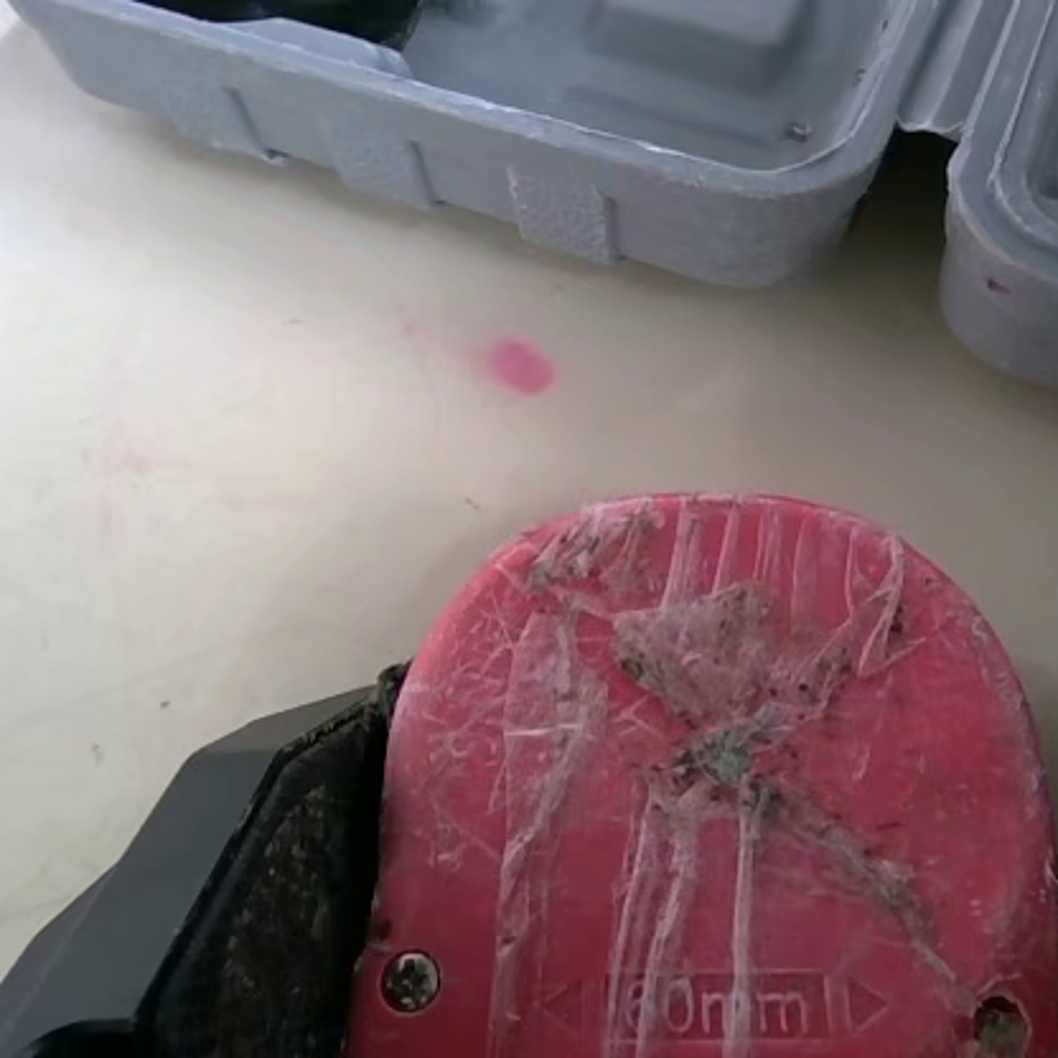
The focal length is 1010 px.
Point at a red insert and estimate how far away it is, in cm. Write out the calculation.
Position in the image: (718, 858)
Edge pixels: (385, 822), (1049, 822)
Size in pixels = 1049 - 385 = 664 px
Real size: about 5.5 cm
Depth = focal length * real size / size in pixels = 1010 * 5.5 / 664 = 8.4 cm
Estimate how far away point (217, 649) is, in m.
0.106
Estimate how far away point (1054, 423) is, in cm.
11.4
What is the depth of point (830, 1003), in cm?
7.6
